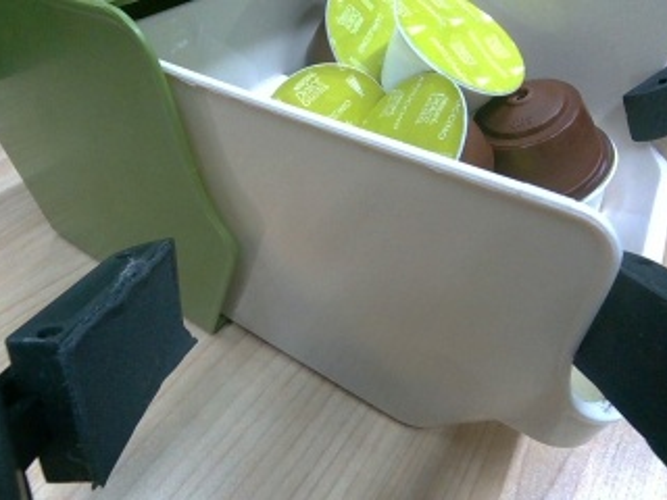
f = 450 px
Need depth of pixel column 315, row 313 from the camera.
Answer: Estimated at 141 millimetres.
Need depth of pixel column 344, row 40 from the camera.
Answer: Estimated at 175 millimetres.
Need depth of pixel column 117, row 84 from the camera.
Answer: Estimated at 115 millimetres.
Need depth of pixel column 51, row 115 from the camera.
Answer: Estimated at 152 millimetres.
